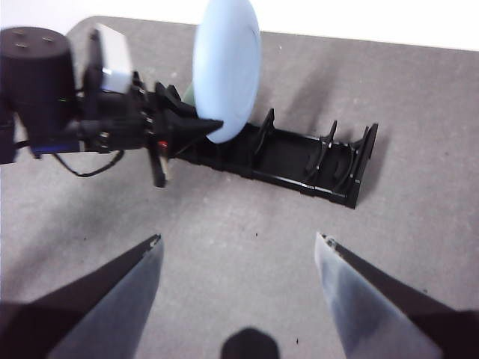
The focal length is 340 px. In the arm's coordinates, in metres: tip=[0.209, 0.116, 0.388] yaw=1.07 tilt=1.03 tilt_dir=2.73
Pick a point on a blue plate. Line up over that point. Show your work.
Blue plate: at (226, 66)
Going straight down, the gripper lands: below the picture
Offset right in the picture ~ -0.045 m
Offset up in the picture ~ 0.322 m
Picture right, in the arm's axes = (cos(yaw), sin(yaw)) = (cos(1.07), sin(1.07)) = (0.480, 0.877)
Picture up, in the arm's axes = (-sin(yaw), cos(yaw)) = (-0.877, 0.480)
Move = offset right * picture right + offset up * picture up = -0.045 * (0.480, 0.877) + 0.322 * (-0.877, 0.480) = (-0.304, 0.115) m
Target = tip + move = (0.209, 0.116) + (-0.304, 0.115) = (-0.095, 0.231) m
Distance to move = sqrt((-0.304)**2 + 0.115**2) = 0.325 m
Lined up before moving (within 0.02 m)? 0.325 >= 0.02, so no
